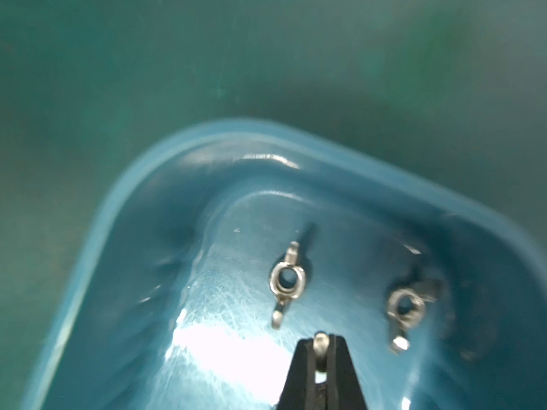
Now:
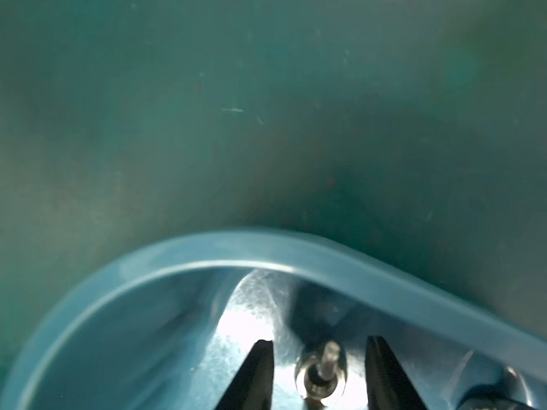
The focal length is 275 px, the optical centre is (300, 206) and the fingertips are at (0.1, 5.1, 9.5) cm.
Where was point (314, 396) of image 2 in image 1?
[283, 293]
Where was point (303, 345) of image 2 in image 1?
[274, 260]
